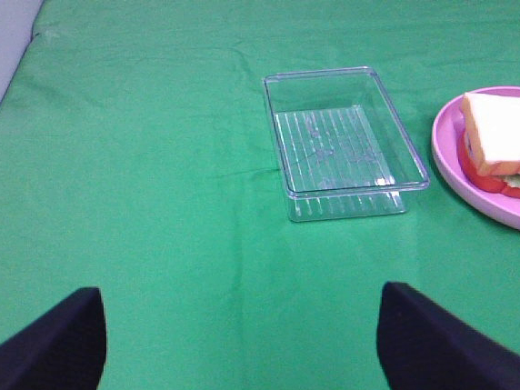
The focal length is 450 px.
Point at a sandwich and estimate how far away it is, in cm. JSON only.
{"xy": [500, 136], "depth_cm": 44.6}
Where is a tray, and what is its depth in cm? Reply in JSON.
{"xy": [343, 142], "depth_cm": 52.2}
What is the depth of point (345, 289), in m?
0.398
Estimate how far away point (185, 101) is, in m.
0.576
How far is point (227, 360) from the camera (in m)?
0.358
